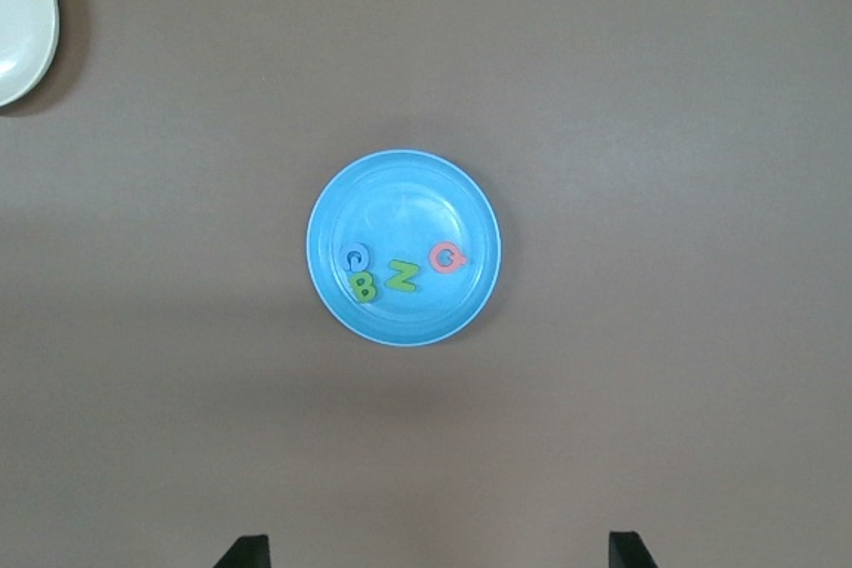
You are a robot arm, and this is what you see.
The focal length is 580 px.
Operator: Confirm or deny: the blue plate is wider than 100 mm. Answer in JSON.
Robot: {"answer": true}
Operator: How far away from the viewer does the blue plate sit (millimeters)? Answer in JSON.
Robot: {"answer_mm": 598}
